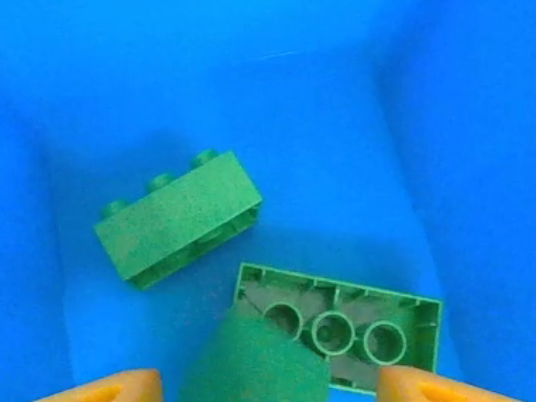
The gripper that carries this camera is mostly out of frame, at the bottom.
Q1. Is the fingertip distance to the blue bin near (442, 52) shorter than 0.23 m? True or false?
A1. True

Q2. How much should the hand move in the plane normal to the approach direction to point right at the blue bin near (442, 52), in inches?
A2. Right 2.0 in, up 1.5 in

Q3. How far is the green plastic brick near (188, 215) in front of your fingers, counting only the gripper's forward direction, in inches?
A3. Approximately 3.0 in

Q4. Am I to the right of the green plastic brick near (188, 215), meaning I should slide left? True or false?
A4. True

